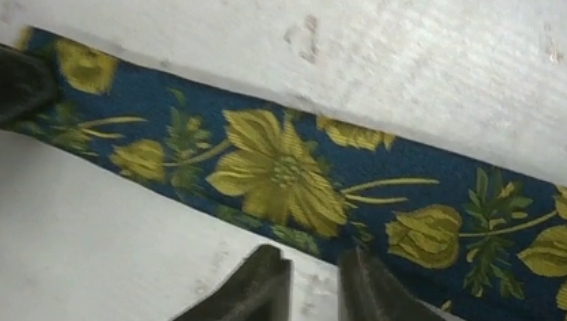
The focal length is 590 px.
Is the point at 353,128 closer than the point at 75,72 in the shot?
Yes

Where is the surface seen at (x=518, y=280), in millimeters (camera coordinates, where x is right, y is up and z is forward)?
(61, -31, 148)

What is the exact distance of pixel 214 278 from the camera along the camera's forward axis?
19.6 centimetres

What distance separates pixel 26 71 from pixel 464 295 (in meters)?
0.153

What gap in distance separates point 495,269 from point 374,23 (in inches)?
3.14

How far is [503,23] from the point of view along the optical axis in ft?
0.538

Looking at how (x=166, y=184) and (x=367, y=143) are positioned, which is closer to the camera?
(x=367, y=143)

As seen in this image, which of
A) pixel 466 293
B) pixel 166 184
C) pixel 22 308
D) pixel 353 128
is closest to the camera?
pixel 466 293

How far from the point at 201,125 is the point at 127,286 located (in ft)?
0.208

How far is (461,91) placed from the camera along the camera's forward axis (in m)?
0.168

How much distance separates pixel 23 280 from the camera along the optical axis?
8.78 inches

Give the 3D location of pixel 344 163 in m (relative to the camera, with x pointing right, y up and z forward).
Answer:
(0.018, -0.001, 0.170)

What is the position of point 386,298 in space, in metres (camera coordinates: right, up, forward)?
(0.020, -0.026, 0.111)

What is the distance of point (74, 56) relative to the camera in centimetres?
20.5

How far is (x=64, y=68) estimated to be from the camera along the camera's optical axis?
20.6cm

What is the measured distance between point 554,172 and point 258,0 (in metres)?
0.103

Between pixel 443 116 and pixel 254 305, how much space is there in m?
0.090

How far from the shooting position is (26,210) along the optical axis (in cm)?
22.3

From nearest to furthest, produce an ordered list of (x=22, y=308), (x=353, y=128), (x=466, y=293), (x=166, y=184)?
1. (x=466, y=293)
2. (x=353, y=128)
3. (x=166, y=184)
4. (x=22, y=308)

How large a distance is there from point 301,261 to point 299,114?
46 mm

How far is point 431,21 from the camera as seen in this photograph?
0.171m

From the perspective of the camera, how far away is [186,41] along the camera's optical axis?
199 mm

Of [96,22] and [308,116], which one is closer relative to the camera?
[308,116]
